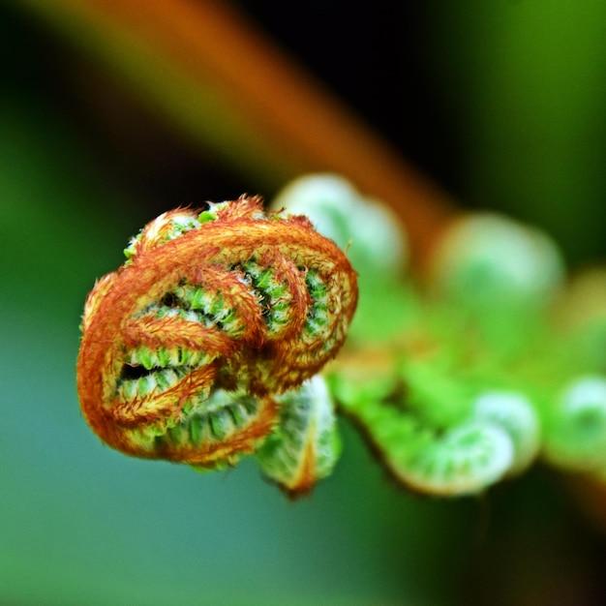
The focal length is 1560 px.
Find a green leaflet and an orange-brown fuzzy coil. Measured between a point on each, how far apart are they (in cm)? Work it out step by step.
Green leaflet: pixel (302, 439), depth ≈ 11.5 cm
Orange-brown fuzzy coil: pixel (209, 330), depth ≈ 10.5 cm
Offset in the image plane ≈ 1.0 cm
Depth offset = 11.5 - 10.5 = 1.0 cm
Total distance = √(offset in the image plane² + depth offset²) = √(1.0² + 1.0²) = 1.4 cm
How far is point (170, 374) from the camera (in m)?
0.106
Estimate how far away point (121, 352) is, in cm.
10.5
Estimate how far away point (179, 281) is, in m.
0.106
